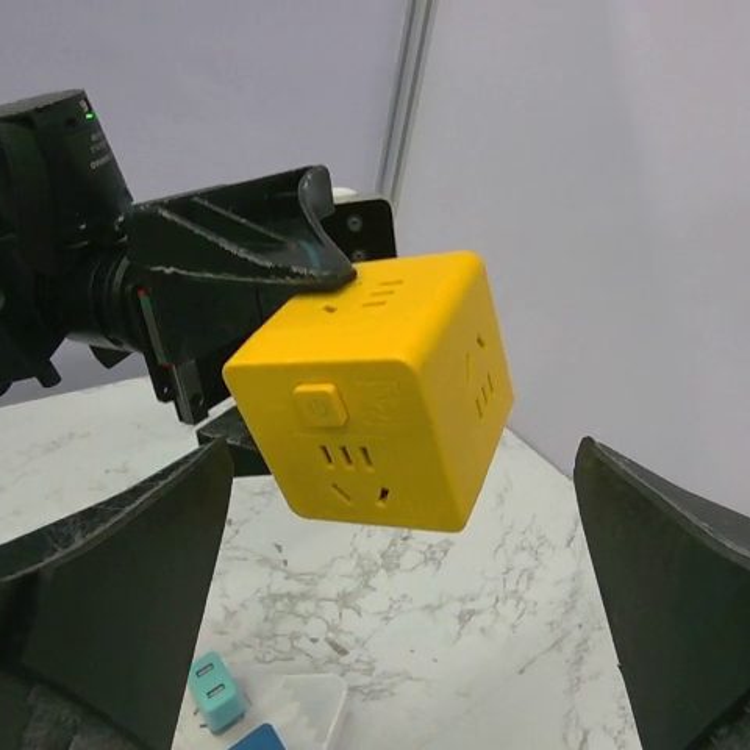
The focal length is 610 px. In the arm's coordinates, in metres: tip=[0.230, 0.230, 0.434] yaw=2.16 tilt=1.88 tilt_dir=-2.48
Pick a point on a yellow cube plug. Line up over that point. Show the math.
Yellow cube plug: at (372, 391)
Going straight down, the gripper lands at: (402, 461)
Offset right in the image ≈ -0.010 m
Offset up in the image ≈ 0.007 m
Image right, in the arm's axes = (cos(yaw), sin(yaw)) = (cos(2.16), sin(2.16)) = (-0.556, 0.831)
Image up, in the arm's axes = (-sin(yaw), cos(yaw)) = (-0.831, -0.556)
Move = offset right × image right + offset up × image up = -0.010 × (-0.556, 0.831) + 0.007 × (-0.831, -0.556) = (0.000, -0.012) m
New position = tip + move = (0.230, 0.230) + (0.000, -0.012) = (0.230, 0.218) m
Length of the move = √(0.000² + (-0.012)²) = 0.012 m
Lined up already (within 0.02 m)? 0.012 < 0.02, so yes
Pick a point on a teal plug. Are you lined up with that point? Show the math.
Teal plug: at (216, 694)
Going straight down, the gripper lands at: (402, 461)
Offset right in the image ≈ -0.066 m
Offset up in the image ≈ 0.131 m, ignoring height (the point only appears below the landing spot because of the viewpoint)
Image right, in the arm's axes = (cos(yaw), sin(yaw)) = (cos(2.16), sin(2.16)) = (-0.556, 0.831)
Image up, in the arm's axes = (-sin(yaw), cos(yaw)) = (-0.831, -0.556)
Move = offset right × image right + offset up × image up = -0.066 × (-0.556, 0.831) + 0.131 × (-0.831, -0.556) = (-0.072, -0.128) m
New position = tip + move = (0.230, 0.230) + (-0.072, -0.128) = (0.158, 0.102) m
Length of the move = √((-0.072)² + (-0.128)²) = 0.147 m
Lined up (within 0.02 m)? 0.147 ≥ 0.02, so no
